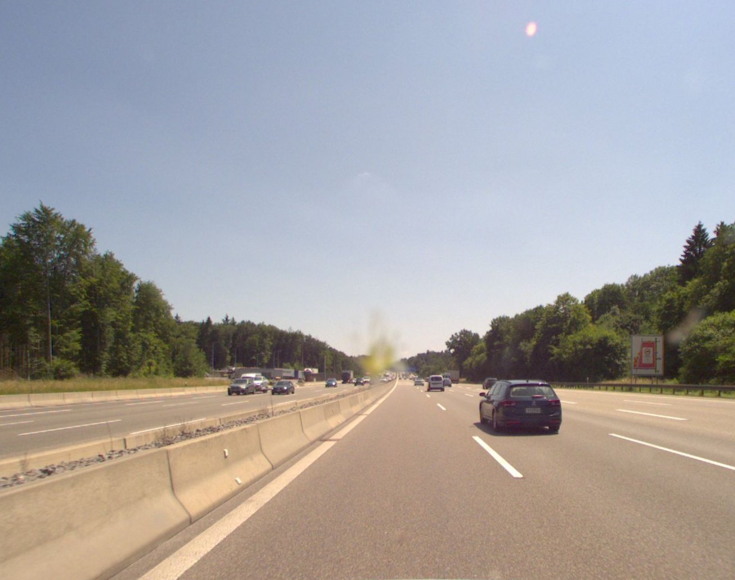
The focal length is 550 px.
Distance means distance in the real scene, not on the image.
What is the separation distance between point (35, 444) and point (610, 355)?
69293 millimetres

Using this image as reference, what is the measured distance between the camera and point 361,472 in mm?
8712

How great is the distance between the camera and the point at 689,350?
4480 cm

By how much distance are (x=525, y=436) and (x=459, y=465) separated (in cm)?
499

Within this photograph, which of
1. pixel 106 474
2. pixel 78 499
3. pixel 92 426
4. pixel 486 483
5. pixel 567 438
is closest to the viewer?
pixel 78 499

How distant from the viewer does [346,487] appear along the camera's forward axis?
295 inches

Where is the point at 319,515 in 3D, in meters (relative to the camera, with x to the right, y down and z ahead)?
(-0.53, 2.53, 5.94)

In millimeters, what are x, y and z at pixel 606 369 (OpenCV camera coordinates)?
(31660, 10267, 69028)

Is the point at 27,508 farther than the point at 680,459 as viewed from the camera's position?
No

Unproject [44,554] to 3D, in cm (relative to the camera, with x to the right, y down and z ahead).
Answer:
(-220, 179, 368)

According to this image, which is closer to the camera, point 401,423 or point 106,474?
point 106,474

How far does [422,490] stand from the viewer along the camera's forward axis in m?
7.09

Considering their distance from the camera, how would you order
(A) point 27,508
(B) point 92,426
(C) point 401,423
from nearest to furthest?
(A) point 27,508 < (C) point 401,423 < (B) point 92,426

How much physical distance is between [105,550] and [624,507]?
5299 millimetres

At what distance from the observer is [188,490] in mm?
6075

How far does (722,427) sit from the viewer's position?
14.1 m

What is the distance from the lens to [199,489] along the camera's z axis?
20.8ft

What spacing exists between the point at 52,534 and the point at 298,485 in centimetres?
419

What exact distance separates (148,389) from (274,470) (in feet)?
182

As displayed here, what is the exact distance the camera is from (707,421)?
53.0 ft

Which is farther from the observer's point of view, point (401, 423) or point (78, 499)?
point (401, 423)

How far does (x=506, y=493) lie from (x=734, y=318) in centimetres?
4613

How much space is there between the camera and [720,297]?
54.0 meters
